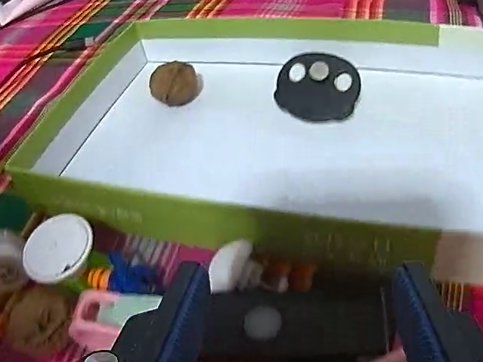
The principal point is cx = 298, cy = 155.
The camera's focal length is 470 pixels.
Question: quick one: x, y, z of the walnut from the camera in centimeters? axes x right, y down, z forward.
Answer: (-7.1, -4.2, 26.6)

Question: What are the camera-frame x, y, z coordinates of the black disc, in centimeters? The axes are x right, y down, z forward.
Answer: (1.1, -3.6, 24.9)

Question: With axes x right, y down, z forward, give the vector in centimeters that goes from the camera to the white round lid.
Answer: (-9.7, 3.8, 16.9)

